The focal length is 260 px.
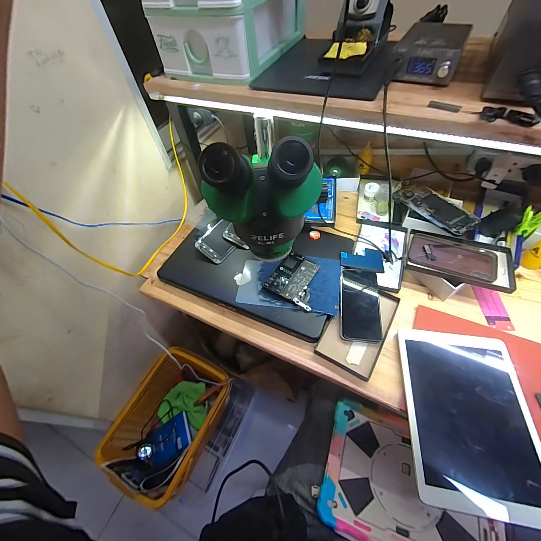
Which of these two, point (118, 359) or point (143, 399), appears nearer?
point (118, 359)

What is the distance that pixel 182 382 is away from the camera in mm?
875

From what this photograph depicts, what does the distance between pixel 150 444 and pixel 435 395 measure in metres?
0.829

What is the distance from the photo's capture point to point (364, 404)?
48.4 centimetres

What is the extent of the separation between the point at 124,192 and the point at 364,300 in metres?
0.548

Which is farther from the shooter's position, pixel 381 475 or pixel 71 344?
pixel 71 344

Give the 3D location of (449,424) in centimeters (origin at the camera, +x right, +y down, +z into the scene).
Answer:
(25.7, 22.1, 36.7)

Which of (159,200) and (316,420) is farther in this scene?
(159,200)

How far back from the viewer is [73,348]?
1.809ft

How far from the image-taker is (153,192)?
620 millimetres

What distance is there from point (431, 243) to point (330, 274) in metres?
0.209

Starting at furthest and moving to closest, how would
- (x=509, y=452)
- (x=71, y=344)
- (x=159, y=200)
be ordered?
(x=159, y=200) → (x=71, y=344) → (x=509, y=452)

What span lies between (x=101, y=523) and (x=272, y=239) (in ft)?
3.669

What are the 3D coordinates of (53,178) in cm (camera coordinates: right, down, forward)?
(-36.1, -15.4, 42.6)

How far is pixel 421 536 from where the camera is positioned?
38.0cm

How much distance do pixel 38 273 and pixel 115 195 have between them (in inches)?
8.01

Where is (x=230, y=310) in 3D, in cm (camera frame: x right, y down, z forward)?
(-7.9, 7.9, 51.3)

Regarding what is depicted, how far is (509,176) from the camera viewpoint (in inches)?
22.31

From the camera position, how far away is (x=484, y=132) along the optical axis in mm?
308

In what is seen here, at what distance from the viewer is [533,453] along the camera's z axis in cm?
33.7

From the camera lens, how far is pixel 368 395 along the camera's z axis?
0.413m

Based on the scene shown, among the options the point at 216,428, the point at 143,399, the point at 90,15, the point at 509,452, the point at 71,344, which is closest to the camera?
the point at 509,452

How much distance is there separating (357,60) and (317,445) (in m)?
0.644
